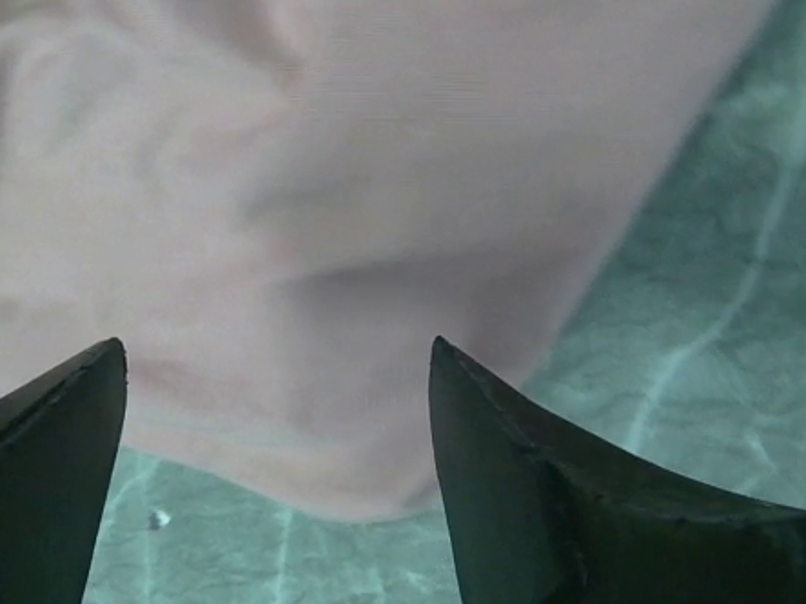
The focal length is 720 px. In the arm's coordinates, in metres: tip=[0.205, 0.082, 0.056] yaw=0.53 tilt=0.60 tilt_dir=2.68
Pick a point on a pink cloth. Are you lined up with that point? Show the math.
Pink cloth: at (275, 113)
Going straight down, the gripper lands at: (342, 280)
Offset right in the picture ≈ -0.019 m
Offset up in the picture ≈ 0.043 m
Picture right, in the arm's axes = (cos(yaw), sin(yaw)) = (cos(0.53), sin(0.53)) = (0.863, 0.506)
Picture up, in the arm's axes = (-sin(yaw), cos(yaw)) = (-0.506, 0.863)
Move = offset right * picture right + offset up * picture up = -0.019 * (0.863, 0.506) + 0.043 * (-0.506, 0.863) = (-0.038, 0.027) m
Goal = tip + move = (0.205, 0.082) + (-0.038, 0.027) = (0.167, 0.109) m
Distance to move = sqrt((-0.038)^2 + 0.027^2) = 0.047 m
Lined up (within 0.02 m)? 0.047 >= 0.02, so no
